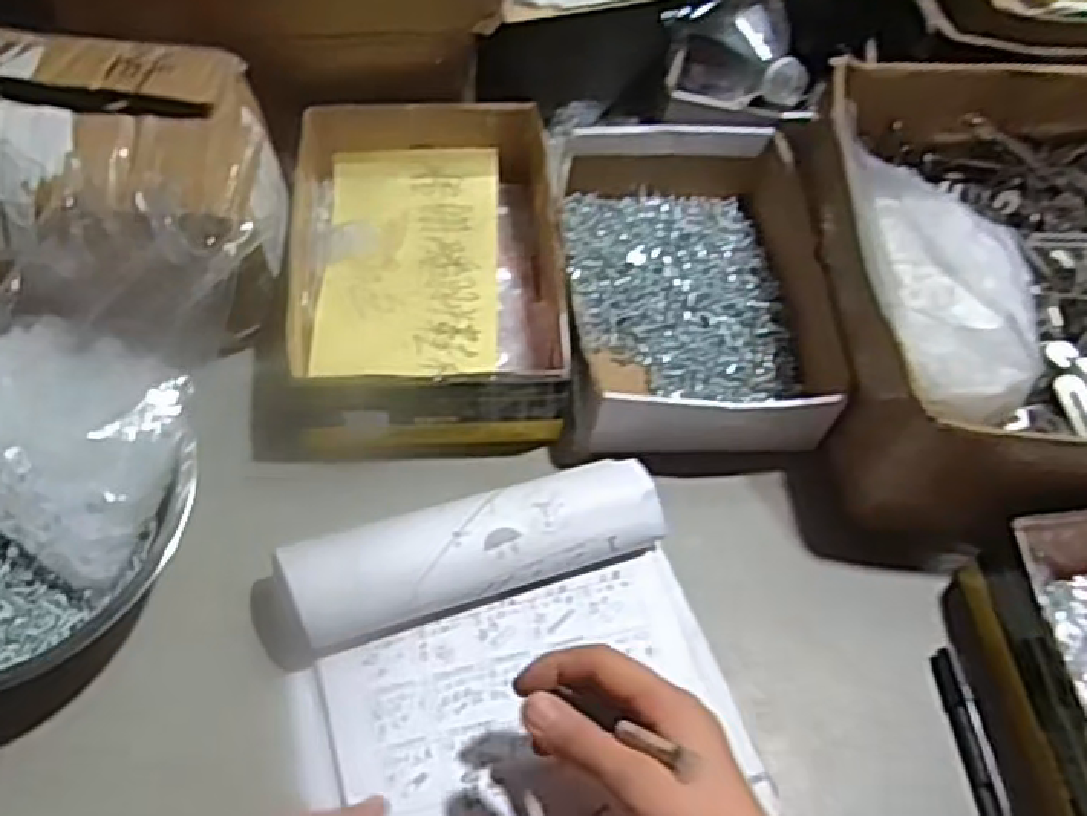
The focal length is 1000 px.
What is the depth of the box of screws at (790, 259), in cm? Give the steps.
Edges: (705, 125), (705, 458)
Actual size ≈ 23.5 cm
Size in the image = 458 − 125 = 333 px
Depth = focal length × actual size ÷ size in the image = 1000 × 23.5 ÷ 333 = 70.6 cm
